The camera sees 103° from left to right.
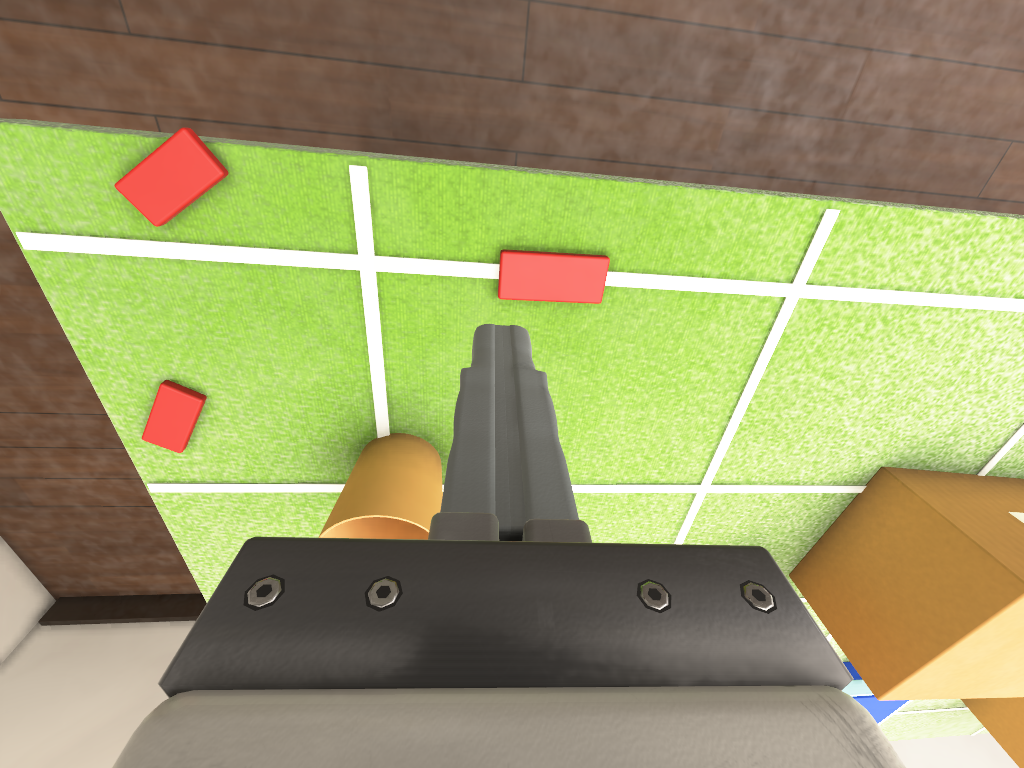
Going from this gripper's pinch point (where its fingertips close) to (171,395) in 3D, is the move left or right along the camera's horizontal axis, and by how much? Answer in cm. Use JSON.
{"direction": "left", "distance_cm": 23.8}

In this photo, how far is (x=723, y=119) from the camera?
0.864 metres

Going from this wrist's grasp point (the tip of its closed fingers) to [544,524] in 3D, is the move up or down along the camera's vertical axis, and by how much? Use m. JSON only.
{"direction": "down", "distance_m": 0.043}

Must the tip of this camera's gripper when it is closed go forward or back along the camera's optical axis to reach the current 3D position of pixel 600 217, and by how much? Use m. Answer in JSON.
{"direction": "forward", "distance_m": 0.091}

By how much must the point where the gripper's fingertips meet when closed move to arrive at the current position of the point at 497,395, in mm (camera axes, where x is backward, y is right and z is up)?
(50, 0, -20)

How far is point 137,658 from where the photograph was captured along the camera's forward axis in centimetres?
136.8

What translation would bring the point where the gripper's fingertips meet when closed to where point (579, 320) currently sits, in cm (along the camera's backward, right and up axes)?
(-12.7, 5.3, 2.9)

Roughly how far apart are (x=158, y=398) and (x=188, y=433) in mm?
33

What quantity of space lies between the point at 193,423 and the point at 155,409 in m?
0.025

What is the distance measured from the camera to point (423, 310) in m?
0.281

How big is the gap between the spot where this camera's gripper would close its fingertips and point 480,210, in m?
0.123

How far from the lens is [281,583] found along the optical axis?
2.12 inches

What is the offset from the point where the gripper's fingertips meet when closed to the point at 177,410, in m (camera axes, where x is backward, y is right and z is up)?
(-0.129, -0.240, -0.036)

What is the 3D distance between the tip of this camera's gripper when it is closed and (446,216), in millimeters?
125

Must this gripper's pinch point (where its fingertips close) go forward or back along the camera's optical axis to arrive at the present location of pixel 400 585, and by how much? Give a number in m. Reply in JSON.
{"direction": "back", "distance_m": 0.112}

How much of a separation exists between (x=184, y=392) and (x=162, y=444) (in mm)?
56

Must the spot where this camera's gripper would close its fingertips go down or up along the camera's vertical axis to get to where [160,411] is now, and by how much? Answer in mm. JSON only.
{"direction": "down", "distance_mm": 37}

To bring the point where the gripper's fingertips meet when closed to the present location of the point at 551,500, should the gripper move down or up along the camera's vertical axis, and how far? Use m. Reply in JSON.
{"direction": "down", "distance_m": 0.041}

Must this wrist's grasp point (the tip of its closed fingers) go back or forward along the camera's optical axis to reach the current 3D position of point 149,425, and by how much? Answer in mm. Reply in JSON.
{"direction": "forward", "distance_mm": 134}

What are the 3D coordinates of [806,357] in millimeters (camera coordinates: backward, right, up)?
(-328, 238, 21)
